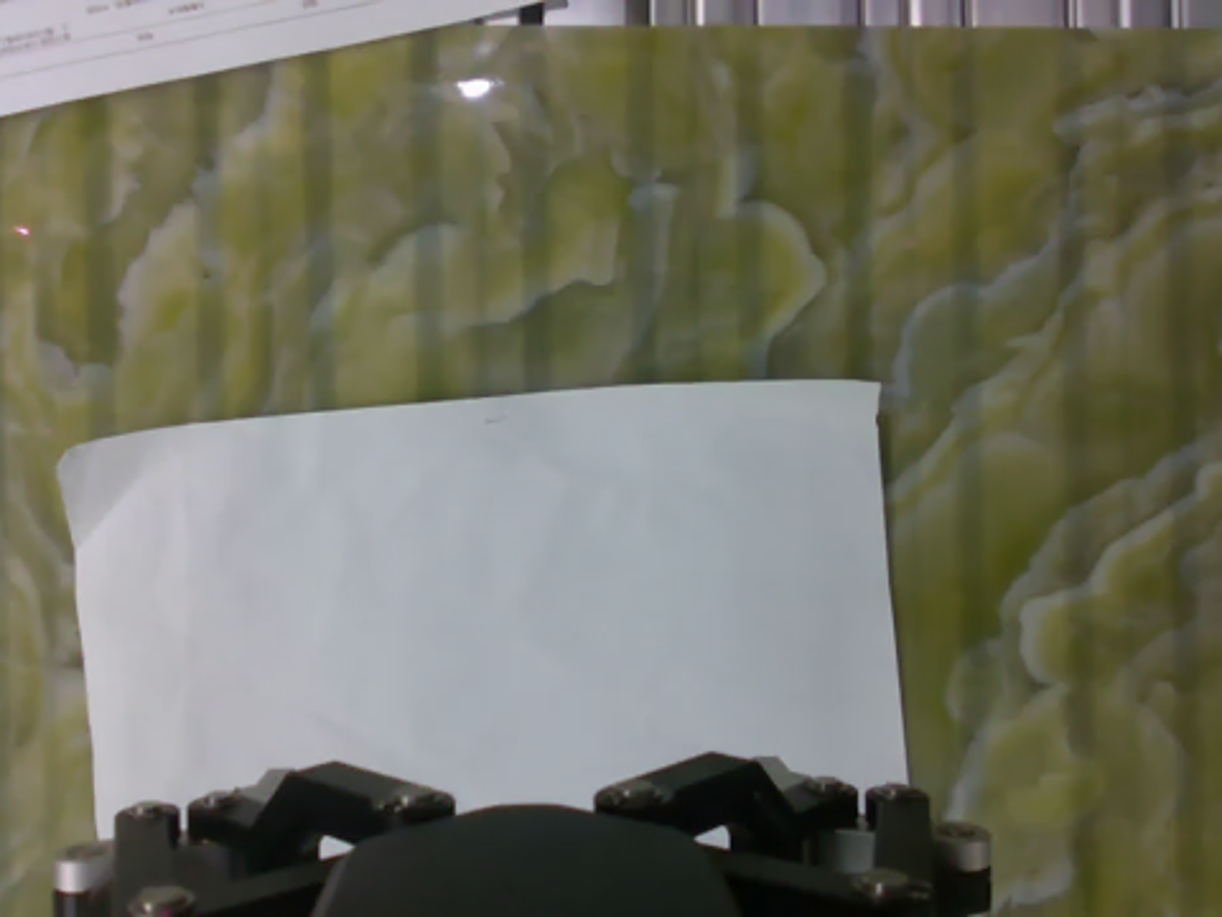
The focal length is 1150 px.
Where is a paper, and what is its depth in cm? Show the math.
Pixel: (502, 599)
Endpoints: (82, 638), (884, 574)
Apparent size = sqrt((884 - 82)^2 + (638 - 574)^2) = 805 px
Actual size ≈ 29.5 cm
Depth = focal length * actual size / apparent size = 1150 * 29.5 / 805 = 42.1 cm
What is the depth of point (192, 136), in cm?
42.4
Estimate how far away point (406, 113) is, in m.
0.425
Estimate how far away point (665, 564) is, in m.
0.425
